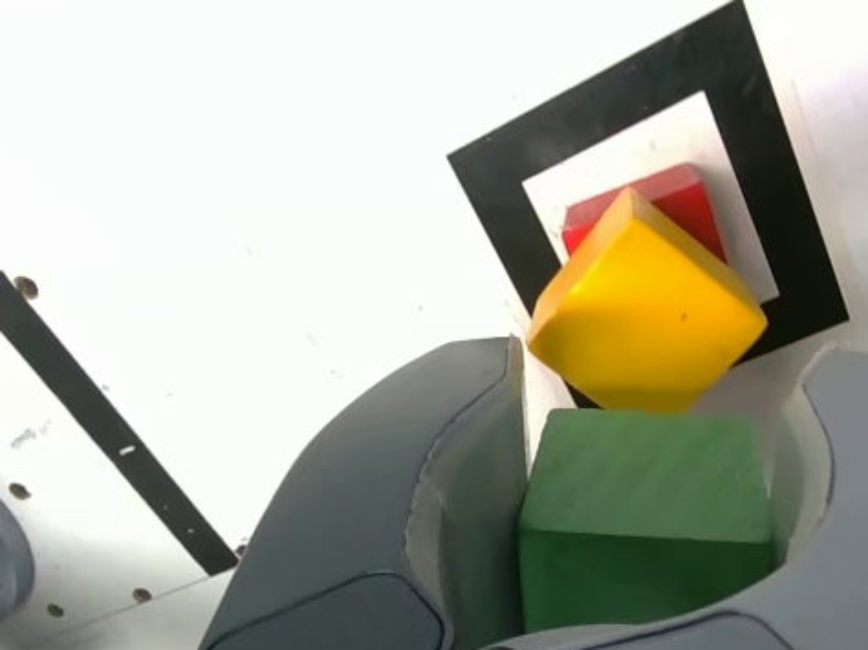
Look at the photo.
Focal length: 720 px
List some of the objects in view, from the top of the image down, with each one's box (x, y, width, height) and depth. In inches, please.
1. red cube: [562, 165, 165, 97], 7.4 in
2. yellow cube: [527, 189, 240, 223], 6.4 in

